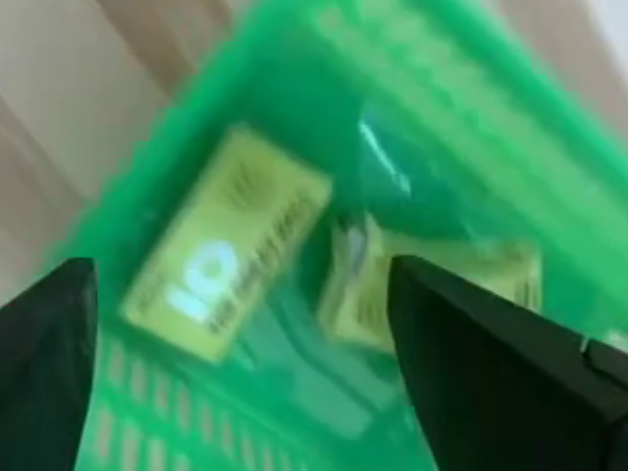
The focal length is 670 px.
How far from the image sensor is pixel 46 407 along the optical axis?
7.5 cm

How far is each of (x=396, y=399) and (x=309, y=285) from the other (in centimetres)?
4.5

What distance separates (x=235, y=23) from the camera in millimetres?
158

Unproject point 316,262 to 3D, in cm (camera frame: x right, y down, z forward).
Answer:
(0.0, 0.7, 18.1)

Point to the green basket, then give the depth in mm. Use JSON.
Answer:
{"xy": [407, 225], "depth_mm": 182}

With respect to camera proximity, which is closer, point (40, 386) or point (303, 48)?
point (40, 386)

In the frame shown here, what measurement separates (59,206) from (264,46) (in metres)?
0.064

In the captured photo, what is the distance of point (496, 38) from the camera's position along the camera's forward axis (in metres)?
0.115

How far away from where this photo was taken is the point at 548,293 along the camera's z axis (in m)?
0.201

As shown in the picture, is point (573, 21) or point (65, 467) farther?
point (573, 21)

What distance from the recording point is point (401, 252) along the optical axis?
0.583ft

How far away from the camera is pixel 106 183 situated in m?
0.162

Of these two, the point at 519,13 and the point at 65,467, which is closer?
the point at 65,467

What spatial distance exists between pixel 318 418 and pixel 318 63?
3.88 inches

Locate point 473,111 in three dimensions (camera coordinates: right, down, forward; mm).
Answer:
(34, -28, 154)

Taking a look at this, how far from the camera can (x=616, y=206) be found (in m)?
0.150

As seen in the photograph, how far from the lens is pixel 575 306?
0.204 meters

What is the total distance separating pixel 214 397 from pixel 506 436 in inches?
4.49
